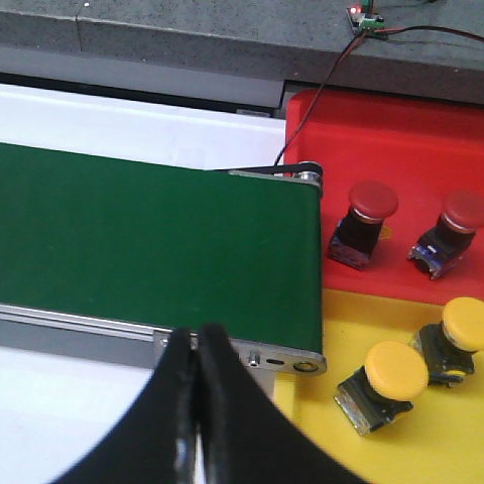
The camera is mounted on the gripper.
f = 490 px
**Question:** Does the left side of the frame lie nearer to the red tray @ column 430, row 148 than the right side does?
**Answer:** no

**Question:** If the robot kept only the right half of the image, would the red tray @ column 430, row 148 still be visible?
**Answer:** yes

**Question:** With sorted(objs, key=lambda o: o.x), would the yellow button @ column 395, row 368 appear before or after a detection at the image's centre column?
**Answer:** after

**Question:** If this picture were rotated 90 degrees clockwise, which of the red button @ column 371, row 197 or the yellow button @ column 395, row 368 would be further left?
**Answer:** the yellow button

**Question:** Would a person facing the camera need to reach to their right to get the red button @ column 371, row 197?
**Answer:** no

